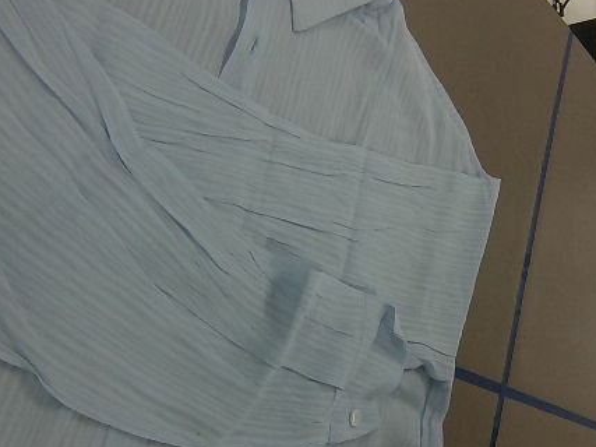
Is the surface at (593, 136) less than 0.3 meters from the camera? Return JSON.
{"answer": false}
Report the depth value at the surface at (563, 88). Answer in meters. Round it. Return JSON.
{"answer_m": 0.70}
